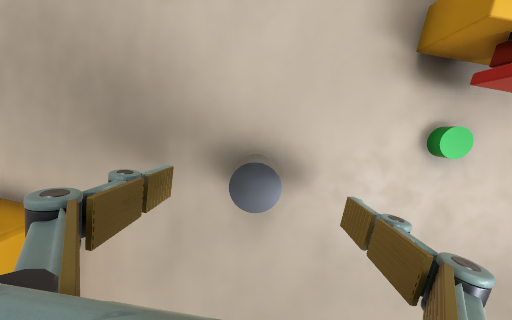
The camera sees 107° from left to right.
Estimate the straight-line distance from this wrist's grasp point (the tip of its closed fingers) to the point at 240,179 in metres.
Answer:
0.026

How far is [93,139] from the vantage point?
252 mm

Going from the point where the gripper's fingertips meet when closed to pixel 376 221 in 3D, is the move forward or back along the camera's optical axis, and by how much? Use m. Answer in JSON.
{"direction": "back", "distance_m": 0.051}

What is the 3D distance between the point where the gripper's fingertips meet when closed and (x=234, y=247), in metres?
0.119

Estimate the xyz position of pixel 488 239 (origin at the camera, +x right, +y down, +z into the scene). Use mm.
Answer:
(316, 108, 262)

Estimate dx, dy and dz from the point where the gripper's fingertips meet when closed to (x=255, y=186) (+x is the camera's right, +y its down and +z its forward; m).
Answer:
(-0.003, -0.011, -0.007)

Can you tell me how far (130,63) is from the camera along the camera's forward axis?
236 mm

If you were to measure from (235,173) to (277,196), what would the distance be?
1.87 inches

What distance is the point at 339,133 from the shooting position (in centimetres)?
24.4

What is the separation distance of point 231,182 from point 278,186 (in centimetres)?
4.6

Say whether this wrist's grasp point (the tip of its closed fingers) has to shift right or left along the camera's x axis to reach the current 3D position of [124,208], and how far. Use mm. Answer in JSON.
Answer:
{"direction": "left", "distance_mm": 91}

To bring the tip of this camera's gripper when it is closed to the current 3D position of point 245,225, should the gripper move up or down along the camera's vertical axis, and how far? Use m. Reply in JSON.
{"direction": "down", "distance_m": 0.054}

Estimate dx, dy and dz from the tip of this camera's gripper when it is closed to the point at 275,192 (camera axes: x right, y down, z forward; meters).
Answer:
(0.017, -0.005, -0.007)

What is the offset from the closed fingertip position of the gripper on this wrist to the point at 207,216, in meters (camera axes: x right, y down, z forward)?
(-0.069, 0.041, 0.069)

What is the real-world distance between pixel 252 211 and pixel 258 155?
0.072 m

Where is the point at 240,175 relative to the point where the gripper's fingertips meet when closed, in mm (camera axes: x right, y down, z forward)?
(-17, -22, -8)

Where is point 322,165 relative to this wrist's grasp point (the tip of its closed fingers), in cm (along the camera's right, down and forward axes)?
(8.4, -3.0, 5.4)

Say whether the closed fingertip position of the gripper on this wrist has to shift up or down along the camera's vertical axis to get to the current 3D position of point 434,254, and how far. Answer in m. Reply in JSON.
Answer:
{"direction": "down", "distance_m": 0.018}

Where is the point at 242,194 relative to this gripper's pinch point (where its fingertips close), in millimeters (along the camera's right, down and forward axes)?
(-16, -2, -5)

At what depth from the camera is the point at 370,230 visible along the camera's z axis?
155mm
